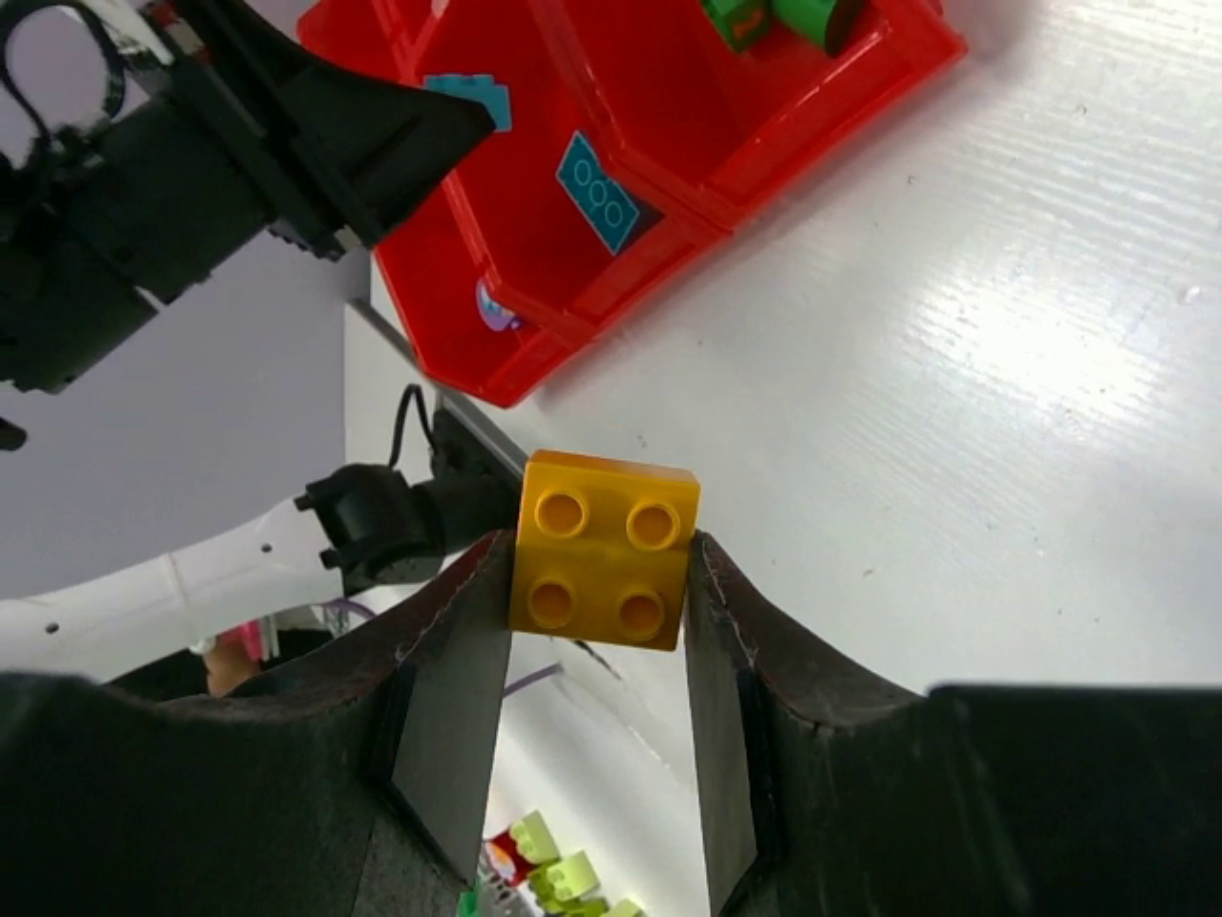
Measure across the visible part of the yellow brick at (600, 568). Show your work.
Real size: about 3.4 cm
Edges: (591, 640), (615, 460)
Size in the image = sqrt((615 - 591)^2 + (640 - 460)^2) = 182 px
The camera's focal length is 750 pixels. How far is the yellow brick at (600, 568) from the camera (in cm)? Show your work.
Distance = focal length * real size / size in the image = 750 * 3.4 / 182 = 14.0 cm
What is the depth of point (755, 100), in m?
0.341
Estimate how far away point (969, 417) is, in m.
0.307
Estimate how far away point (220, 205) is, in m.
0.269
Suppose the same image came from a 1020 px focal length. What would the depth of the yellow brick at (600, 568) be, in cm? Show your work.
Distance = focal length * real size / size in the image = 1020 * 3.4 / 182 = 19.1 cm
